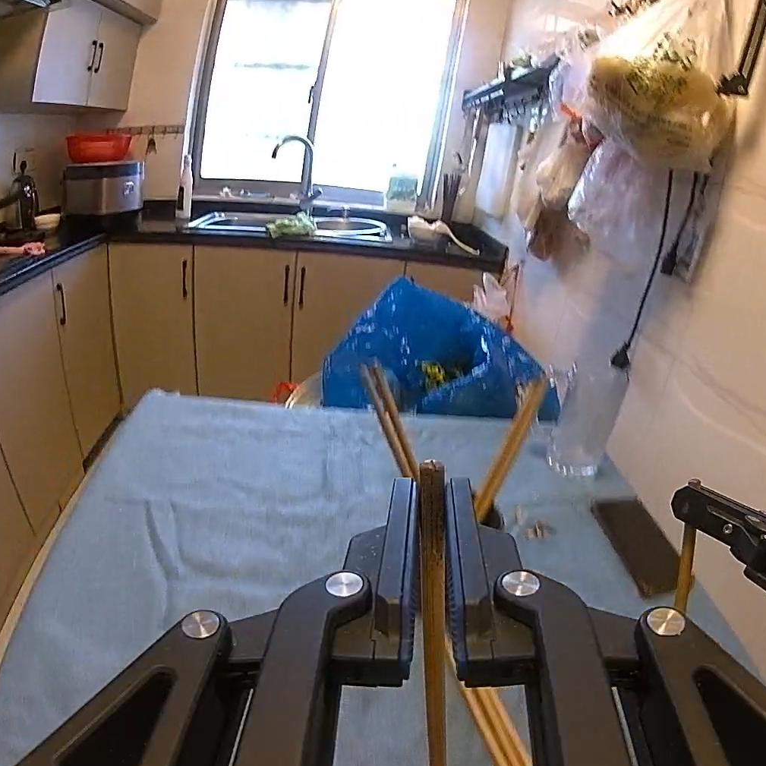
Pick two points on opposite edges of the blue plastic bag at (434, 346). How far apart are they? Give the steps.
Real span: about 37.8 cm
Edge pixels: (343, 340), (529, 354)
Span in the image = sqrt((529 - 343)^2 + (354 - 340)^2) = 187 px
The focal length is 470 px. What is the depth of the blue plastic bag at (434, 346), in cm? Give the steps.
Distance = focal length * real span / span in the image = 470 * 37.8 / 187 = 95.0 cm
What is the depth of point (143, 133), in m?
1.588
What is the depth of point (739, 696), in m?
0.043
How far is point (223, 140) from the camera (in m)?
1.807
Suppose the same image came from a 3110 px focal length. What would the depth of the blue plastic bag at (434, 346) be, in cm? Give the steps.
Distance = focal length * real span / span in the image = 3110 * 37.8 / 187 = 628.7 cm
